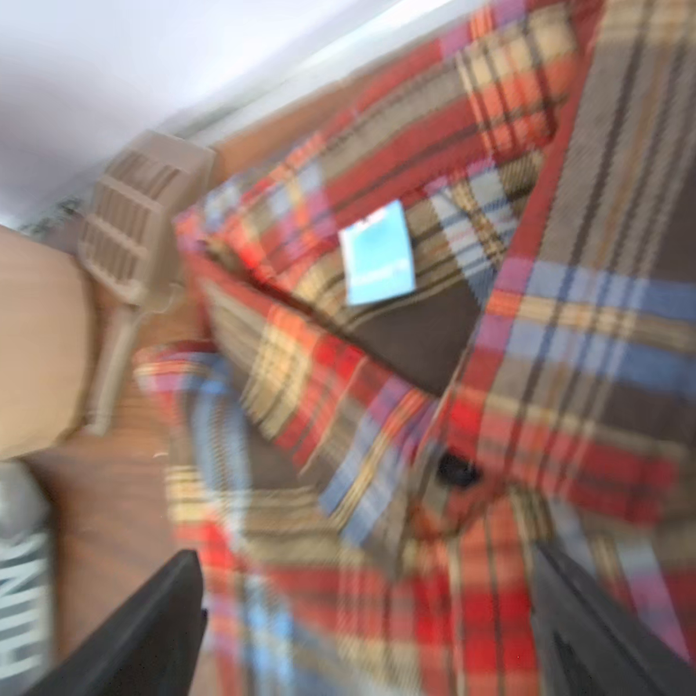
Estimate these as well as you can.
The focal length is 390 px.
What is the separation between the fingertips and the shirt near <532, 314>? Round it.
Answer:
8cm
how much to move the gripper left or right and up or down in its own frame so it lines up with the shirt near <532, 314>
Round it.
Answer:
5cm to the right; 5cm up
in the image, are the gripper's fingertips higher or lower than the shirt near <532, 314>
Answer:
lower
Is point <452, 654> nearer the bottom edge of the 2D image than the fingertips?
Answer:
yes
